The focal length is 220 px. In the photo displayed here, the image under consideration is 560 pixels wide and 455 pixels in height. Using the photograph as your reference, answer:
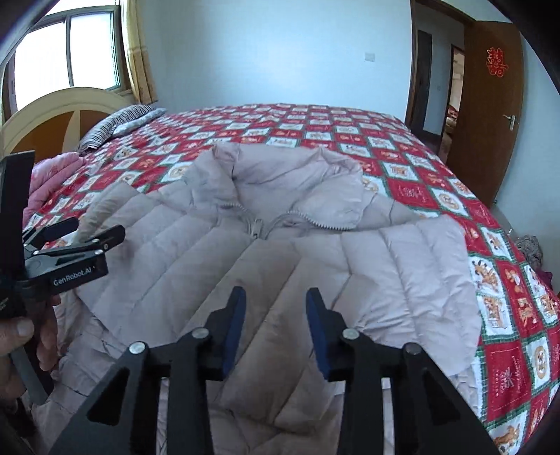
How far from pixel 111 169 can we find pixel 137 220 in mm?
502

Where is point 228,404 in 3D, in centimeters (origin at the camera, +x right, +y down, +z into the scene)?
(-3.0, 11.1, 10.9)

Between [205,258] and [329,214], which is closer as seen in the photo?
[205,258]

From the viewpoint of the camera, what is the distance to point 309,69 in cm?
150.0

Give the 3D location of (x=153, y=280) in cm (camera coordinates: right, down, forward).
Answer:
(-10.6, 3.6, 16.5)

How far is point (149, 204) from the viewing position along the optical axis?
24.1cm

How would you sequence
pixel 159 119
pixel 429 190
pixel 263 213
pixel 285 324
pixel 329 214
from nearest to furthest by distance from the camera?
pixel 285 324 → pixel 329 214 → pixel 263 213 → pixel 429 190 → pixel 159 119

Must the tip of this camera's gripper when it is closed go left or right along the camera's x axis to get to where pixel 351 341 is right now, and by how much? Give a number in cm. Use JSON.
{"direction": "right", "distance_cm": 2.7}

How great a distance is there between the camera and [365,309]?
0.519 feet

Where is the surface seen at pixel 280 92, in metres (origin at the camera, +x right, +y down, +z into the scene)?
(0.062, -1.404, 1.703)

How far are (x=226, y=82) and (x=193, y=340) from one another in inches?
90.75

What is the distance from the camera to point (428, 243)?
17.2 cm

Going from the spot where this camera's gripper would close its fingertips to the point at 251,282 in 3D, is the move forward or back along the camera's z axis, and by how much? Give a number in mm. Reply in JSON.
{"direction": "forward", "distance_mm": 43}

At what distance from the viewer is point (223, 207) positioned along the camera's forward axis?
0.917ft

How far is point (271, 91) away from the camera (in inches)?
67.14

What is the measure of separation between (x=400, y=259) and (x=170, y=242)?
0.221 m

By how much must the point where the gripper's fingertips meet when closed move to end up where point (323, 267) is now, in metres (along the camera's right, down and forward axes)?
(0.042, -0.011, 0.054)

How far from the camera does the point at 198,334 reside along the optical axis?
0.072 meters

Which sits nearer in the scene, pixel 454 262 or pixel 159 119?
pixel 454 262

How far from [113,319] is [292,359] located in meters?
0.155

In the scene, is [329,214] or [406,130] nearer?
[329,214]

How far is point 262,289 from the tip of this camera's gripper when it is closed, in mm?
41

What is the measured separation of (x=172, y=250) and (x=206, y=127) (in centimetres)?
70.1

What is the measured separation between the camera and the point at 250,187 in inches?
13.03

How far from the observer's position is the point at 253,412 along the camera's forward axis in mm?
106

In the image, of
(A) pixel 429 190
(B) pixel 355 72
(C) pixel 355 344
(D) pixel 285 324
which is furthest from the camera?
(B) pixel 355 72

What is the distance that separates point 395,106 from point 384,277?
2.202 m
